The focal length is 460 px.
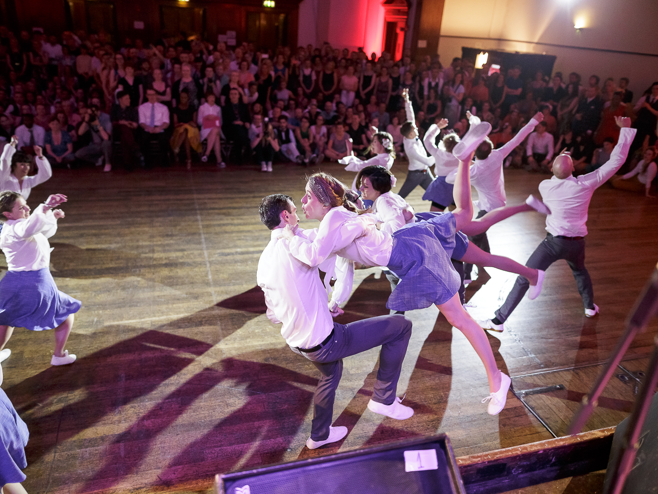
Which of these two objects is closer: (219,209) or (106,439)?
(106,439)

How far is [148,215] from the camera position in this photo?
5.11 meters

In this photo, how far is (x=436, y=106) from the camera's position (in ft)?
30.0

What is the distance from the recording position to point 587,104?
8.55 metres

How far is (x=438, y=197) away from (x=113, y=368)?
3.03 metres

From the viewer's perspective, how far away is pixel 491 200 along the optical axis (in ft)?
12.7

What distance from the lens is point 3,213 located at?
7.99 feet

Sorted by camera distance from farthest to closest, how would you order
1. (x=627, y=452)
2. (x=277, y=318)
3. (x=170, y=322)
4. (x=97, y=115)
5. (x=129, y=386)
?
1. (x=97, y=115)
2. (x=170, y=322)
3. (x=129, y=386)
4. (x=277, y=318)
5. (x=627, y=452)

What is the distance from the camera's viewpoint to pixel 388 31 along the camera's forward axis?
13408mm

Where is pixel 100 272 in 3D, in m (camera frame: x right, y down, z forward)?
(-1.97, 0.22, 3.86)

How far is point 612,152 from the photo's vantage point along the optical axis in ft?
10.6

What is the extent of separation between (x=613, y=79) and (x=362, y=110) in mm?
5531

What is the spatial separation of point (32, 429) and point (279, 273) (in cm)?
157

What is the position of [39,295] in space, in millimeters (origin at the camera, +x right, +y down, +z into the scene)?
(-1621, 272, 2506)

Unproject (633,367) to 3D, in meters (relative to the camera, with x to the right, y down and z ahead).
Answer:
(2.04, 0.81, 3.12)

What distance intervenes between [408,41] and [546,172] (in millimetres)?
5527

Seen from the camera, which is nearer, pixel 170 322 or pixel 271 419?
pixel 271 419

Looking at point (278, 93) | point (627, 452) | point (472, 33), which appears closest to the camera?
point (627, 452)

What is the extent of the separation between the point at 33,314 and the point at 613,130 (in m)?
9.19

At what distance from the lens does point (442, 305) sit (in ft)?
7.84

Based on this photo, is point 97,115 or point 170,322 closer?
point 170,322

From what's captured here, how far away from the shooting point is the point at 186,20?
11.7m

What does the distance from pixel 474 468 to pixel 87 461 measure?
1775 millimetres
